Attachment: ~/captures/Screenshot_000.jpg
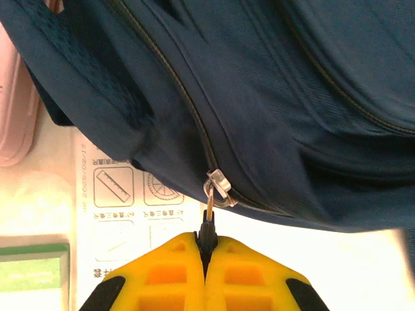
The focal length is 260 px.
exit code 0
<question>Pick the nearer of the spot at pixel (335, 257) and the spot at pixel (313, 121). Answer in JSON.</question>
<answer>{"answer": "spot at pixel (313, 121)"}</answer>
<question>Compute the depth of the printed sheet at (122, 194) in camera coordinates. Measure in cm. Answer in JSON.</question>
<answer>{"answer_cm": 16.0}</answer>
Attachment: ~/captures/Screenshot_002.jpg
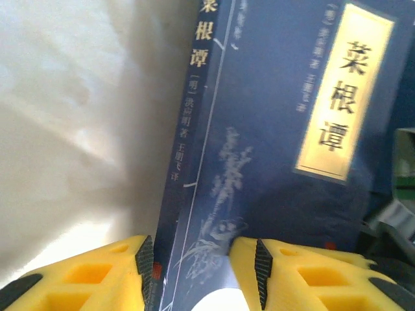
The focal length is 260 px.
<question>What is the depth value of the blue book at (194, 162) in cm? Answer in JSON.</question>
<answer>{"answer_cm": 9.3}</answer>
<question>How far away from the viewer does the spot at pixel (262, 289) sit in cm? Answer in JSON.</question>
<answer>{"answer_cm": 8.6}</answer>
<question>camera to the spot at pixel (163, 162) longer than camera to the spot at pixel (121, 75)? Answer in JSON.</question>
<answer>{"answer": true}</answer>
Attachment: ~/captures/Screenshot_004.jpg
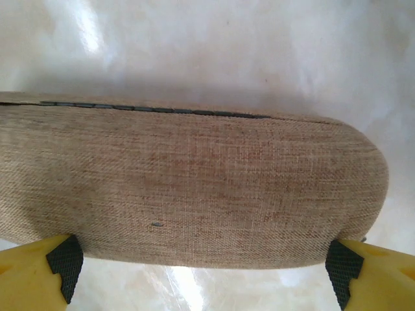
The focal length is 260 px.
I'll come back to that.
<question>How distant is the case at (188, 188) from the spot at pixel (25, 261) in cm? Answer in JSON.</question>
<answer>{"answer_cm": 5.0}</answer>
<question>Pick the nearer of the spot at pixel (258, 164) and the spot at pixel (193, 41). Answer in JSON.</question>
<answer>{"answer": "spot at pixel (258, 164)"}</answer>
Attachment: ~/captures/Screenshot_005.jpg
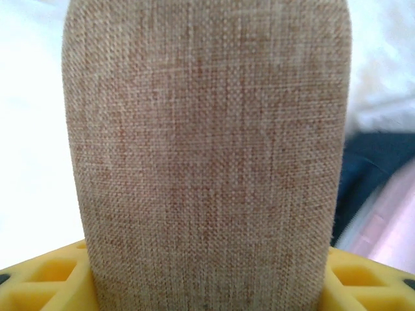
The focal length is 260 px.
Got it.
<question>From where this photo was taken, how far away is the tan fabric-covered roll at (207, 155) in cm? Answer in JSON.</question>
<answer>{"answer_cm": 4.6}</answer>
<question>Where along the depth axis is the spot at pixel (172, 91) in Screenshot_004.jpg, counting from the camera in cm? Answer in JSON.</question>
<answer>{"answer_cm": 10.8}</answer>
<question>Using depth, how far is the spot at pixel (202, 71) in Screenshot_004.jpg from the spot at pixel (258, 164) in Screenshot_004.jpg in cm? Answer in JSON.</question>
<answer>{"answer_cm": 4.8}</answer>
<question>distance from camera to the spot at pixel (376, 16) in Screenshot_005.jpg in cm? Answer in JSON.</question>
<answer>{"answer_cm": 26.2}</answer>
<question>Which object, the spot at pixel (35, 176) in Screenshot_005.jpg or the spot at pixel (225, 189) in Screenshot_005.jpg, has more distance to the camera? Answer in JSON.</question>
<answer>{"answer": "spot at pixel (35, 176) in Screenshot_005.jpg"}</answer>
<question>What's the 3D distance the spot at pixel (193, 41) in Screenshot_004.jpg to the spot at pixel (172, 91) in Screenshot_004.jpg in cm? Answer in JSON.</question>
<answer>{"answer_cm": 2.1}</answer>
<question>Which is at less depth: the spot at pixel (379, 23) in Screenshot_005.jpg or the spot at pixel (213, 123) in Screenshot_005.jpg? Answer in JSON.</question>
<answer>{"answer": "spot at pixel (213, 123) in Screenshot_005.jpg"}</answer>
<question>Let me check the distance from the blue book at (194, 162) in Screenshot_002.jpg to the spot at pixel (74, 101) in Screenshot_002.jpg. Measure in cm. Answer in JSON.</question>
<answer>{"answer_cm": 4.5}</answer>
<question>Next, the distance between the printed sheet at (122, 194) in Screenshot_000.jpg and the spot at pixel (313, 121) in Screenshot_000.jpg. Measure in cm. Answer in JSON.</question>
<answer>{"answer_cm": 11.7}</answer>
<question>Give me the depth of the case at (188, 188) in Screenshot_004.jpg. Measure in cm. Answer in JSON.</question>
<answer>{"answer_cm": 8.1}</answer>
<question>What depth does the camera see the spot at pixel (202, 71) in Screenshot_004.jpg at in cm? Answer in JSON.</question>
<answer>{"answer_cm": 10.5}</answer>
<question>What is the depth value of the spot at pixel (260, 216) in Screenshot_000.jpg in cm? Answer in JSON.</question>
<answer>{"answer_cm": 14.4}</answer>
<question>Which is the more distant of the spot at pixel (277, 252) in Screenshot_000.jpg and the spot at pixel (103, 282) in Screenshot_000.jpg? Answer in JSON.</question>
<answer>{"answer": "spot at pixel (277, 252) in Screenshot_000.jpg"}</answer>
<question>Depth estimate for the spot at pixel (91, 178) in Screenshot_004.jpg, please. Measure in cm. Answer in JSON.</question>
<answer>{"answer_cm": 8.1}</answer>
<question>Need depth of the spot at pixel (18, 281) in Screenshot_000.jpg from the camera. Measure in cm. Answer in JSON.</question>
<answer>{"answer_cm": 14.6}</answer>
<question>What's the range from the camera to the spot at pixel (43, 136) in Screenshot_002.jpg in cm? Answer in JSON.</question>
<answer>{"answer_cm": 7.9}</answer>
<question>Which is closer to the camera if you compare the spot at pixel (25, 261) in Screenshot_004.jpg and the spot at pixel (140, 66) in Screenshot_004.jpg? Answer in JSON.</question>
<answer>{"answer": "spot at pixel (25, 261) in Screenshot_004.jpg"}</answer>
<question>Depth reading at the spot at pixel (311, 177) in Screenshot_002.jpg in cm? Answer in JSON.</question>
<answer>{"answer_cm": 11.6}</answer>
